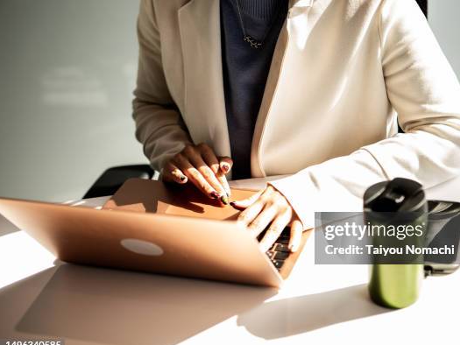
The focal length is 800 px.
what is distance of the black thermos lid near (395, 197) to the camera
97.0cm

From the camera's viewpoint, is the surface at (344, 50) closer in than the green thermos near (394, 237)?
No

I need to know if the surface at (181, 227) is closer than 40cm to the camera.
No

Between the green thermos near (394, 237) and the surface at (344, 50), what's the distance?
54.9cm

